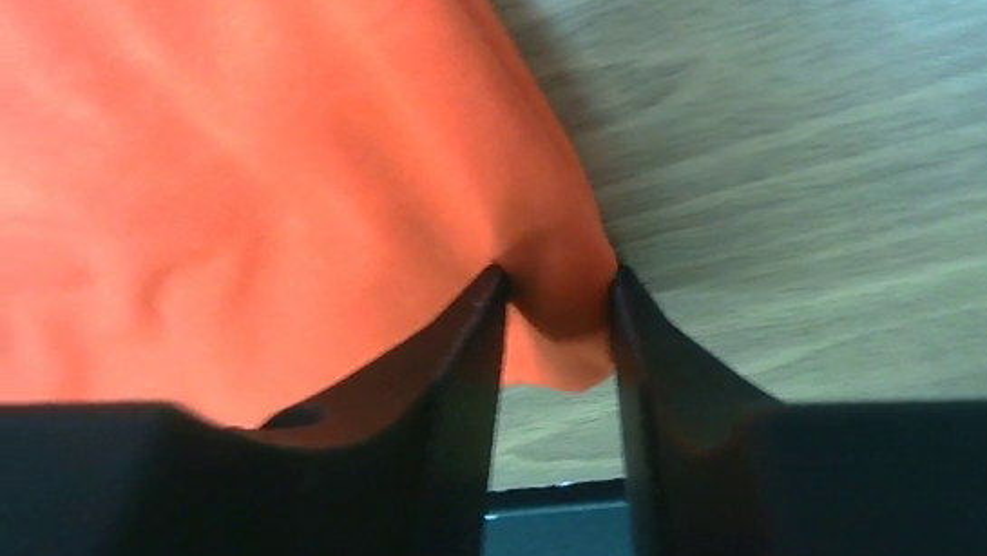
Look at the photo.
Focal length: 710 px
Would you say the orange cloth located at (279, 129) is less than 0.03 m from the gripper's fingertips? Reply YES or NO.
NO
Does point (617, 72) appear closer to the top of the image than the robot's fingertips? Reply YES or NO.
YES
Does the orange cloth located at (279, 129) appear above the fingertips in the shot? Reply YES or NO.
YES
